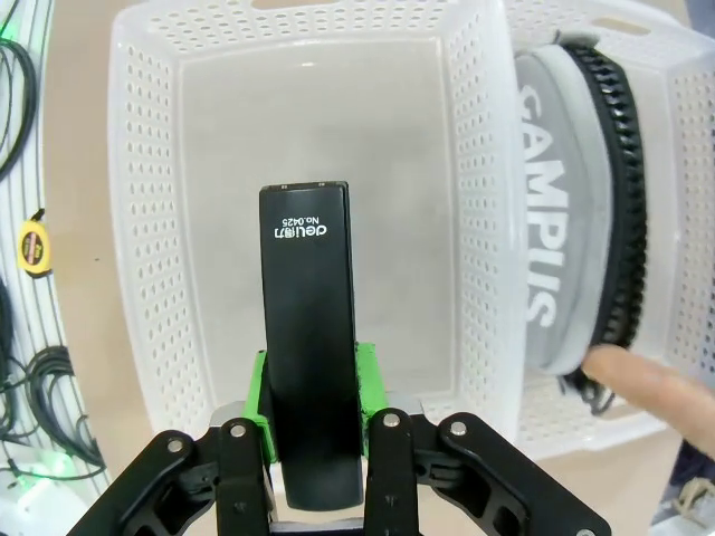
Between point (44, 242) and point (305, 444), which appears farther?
point (44, 242)

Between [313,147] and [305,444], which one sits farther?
[313,147]

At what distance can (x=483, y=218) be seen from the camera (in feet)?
0.73

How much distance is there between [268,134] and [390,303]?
0.14 meters

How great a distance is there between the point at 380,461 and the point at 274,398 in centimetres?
4.8

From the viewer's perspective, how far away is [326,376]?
0.13m

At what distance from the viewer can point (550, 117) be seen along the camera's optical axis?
19.7 cm

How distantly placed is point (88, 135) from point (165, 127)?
8.2 cm

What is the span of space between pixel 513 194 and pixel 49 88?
0.35 meters

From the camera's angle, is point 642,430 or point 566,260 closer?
point 566,260

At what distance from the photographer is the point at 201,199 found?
257mm

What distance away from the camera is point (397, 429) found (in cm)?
10.4

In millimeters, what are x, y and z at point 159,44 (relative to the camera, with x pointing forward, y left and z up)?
(204, 125, 146)

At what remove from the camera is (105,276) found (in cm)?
26.8

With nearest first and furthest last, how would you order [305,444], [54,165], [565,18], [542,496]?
[542,496] → [305,444] → [565,18] → [54,165]

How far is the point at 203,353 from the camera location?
0.905 feet

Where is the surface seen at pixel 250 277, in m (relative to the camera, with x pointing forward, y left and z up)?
(0.268, 0.072, 0.000)

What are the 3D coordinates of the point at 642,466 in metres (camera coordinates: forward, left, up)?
(0.321, -0.302, -0.200)

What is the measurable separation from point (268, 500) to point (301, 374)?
47mm

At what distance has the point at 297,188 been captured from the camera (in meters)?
0.12

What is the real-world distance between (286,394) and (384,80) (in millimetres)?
210

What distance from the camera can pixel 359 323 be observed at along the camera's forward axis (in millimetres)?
276

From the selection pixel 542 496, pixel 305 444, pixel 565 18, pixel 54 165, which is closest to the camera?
pixel 542 496
